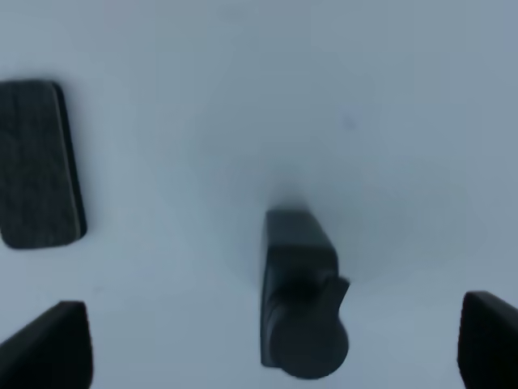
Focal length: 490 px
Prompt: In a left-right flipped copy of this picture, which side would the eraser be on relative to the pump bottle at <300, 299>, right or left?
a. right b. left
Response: a. right

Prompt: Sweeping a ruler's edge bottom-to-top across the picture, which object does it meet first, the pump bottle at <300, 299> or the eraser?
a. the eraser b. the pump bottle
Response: b. the pump bottle

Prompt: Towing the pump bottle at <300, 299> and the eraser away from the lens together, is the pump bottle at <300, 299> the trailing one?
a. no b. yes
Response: b. yes

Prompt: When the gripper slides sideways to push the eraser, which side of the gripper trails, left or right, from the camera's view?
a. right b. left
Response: a. right

